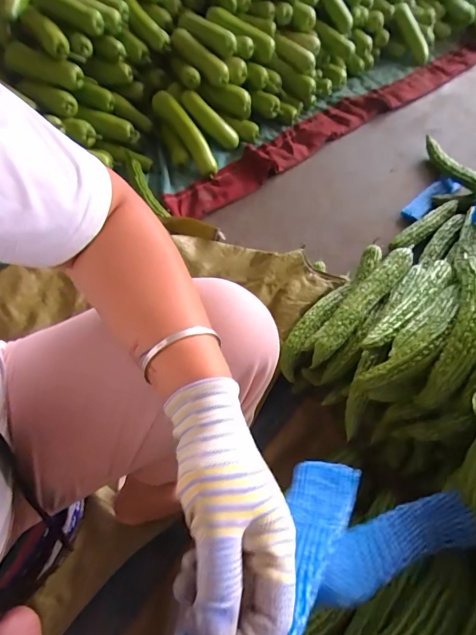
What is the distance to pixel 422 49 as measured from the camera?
4.540ft

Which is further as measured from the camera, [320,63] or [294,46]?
[320,63]

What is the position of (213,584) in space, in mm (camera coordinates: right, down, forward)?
(-13, 139, 197)

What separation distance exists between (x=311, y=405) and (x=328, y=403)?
0.116 ft

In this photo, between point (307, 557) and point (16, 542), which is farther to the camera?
point (16, 542)

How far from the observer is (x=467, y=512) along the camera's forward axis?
1.439 ft

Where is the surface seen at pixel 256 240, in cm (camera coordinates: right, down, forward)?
(4.7, -19.9, 98.6)

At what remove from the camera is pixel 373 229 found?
96.7cm

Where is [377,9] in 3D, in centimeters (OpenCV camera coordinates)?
(50.4, -111.2, 137.0)

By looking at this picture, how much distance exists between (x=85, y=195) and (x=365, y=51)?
142.8cm

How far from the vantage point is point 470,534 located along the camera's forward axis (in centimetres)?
43.2

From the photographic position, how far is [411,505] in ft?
1.44

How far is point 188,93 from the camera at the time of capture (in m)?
1.04

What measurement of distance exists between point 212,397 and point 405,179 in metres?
1.06

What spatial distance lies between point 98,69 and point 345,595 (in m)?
1.26

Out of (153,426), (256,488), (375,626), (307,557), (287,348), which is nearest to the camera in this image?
(256,488)

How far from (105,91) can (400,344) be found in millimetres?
993

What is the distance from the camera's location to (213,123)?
3.476 feet

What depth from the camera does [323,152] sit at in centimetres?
113.1

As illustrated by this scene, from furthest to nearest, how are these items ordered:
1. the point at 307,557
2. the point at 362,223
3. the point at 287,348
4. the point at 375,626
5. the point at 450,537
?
the point at 362,223 > the point at 287,348 > the point at 375,626 > the point at 450,537 > the point at 307,557

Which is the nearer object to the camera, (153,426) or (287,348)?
(153,426)

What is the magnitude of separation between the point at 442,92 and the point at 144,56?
100.7 centimetres

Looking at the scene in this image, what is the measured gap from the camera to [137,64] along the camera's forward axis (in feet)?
3.52
